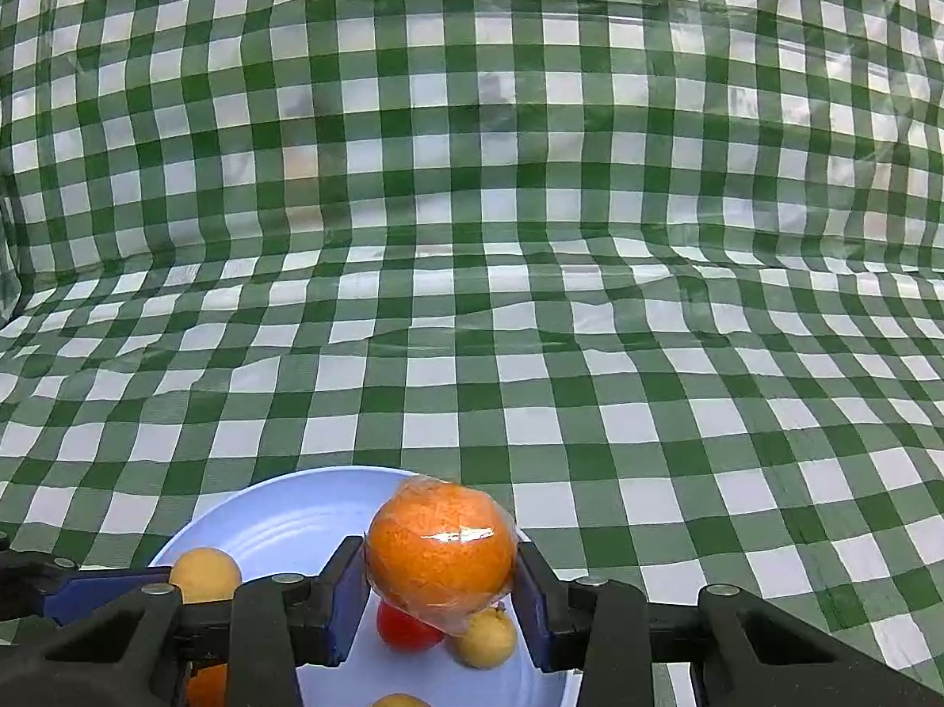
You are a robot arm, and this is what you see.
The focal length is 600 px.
Q1. Would a camera move just long enough to touch the small yellow fruit near <487, 643> be too short to touch the orange near <439, 542>?
A1. no

Q2. In a nearest-first ordering of the orange near <439, 542> and the small yellow fruit near <487, 643> by distance from the camera, would placing the small yellow fruit near <487, 643> second be correct or wrong?
A2. correct

